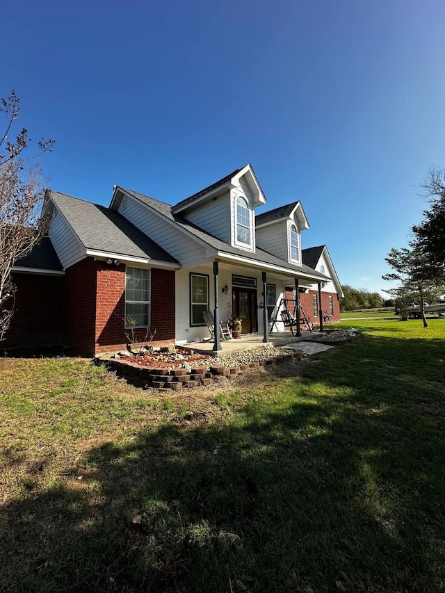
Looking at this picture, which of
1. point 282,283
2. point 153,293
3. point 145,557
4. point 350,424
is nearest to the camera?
point 145,557

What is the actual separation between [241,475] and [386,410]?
2.79m

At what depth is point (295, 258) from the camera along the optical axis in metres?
14.0

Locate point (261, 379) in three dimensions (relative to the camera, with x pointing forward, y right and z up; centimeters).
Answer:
(564, 85, -183)

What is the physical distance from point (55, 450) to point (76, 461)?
42 cm

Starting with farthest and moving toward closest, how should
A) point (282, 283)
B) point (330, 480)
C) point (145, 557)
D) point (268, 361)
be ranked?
point (282, 283) → point (268, 361) → point (330, 480) → point (145, 557)

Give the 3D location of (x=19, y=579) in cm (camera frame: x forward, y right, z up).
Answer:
(159, -126, -176)

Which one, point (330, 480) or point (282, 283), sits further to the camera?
point (282, 283)

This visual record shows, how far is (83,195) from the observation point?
474 inches

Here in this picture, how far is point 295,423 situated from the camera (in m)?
3.57

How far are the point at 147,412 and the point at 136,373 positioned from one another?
69.2 inches

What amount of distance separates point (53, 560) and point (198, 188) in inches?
490

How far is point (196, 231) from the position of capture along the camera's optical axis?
8.98m

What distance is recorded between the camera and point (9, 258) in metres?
6.96

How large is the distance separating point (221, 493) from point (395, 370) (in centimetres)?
594

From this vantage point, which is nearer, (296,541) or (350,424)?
(296,541)

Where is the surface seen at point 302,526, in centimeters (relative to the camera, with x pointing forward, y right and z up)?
(191, 59, -172)

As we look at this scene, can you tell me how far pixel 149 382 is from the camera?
5.27 m

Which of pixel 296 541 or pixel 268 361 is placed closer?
pixel 296 541

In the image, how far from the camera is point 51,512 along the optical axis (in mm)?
2111

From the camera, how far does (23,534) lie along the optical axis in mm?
1899

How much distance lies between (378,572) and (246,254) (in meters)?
8.19

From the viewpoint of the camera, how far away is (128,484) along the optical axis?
2.42m
